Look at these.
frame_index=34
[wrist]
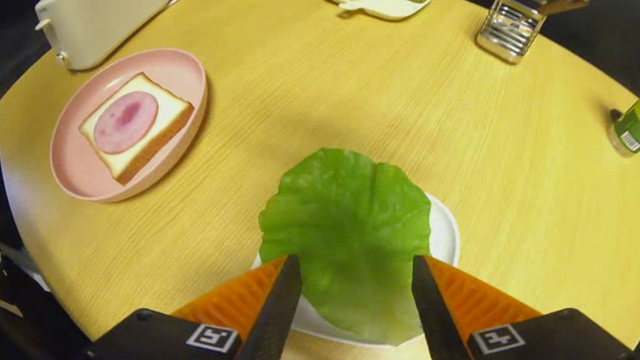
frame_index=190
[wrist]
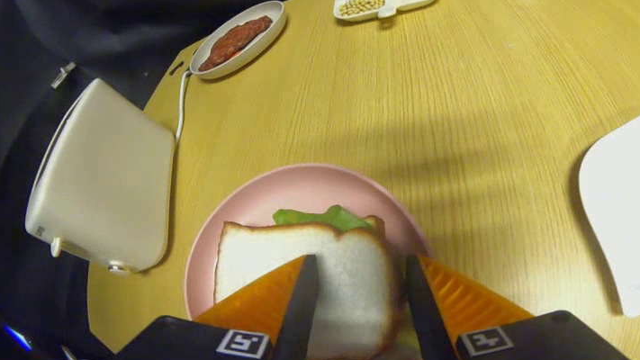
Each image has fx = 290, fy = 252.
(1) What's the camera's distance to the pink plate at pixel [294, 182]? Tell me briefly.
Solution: Approximately 23.8 cm.
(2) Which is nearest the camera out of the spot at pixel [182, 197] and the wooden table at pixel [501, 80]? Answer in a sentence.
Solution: It's the wooden table at pixel [501, 80].
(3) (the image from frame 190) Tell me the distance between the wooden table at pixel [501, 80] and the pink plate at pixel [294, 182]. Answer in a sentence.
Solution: My estimate is 20.6 cm.
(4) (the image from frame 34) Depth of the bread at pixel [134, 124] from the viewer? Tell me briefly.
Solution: 23.9 cm from the camera.
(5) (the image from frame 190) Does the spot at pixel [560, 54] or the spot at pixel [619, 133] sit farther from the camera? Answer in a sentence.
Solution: The spot at pixel [560, 54] is more distant.
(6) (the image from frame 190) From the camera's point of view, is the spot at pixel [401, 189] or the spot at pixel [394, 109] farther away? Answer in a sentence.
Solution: That would be the spot at pixel [394, 109].
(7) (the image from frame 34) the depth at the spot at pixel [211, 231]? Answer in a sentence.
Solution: That's 23.1 cm.
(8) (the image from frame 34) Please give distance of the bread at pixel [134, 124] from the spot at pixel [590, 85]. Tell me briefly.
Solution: Roughly 61.3 cm.
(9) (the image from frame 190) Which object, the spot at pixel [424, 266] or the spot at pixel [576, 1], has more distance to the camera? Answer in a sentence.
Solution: I think the spot at pixel [576, 1].
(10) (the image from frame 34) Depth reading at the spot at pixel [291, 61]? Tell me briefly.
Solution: 32.5 cm, roughly.
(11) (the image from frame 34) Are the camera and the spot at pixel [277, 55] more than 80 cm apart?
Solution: No.
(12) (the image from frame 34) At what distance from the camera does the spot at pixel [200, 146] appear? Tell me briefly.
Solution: Estimated at 27.4 cm.
